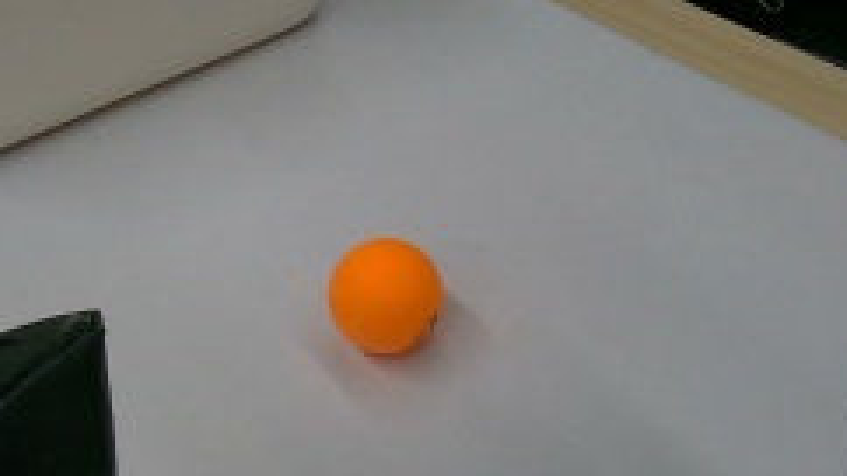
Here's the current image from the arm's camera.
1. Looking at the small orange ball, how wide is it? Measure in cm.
3.7 cm
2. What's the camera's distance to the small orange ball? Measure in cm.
24.7 cm
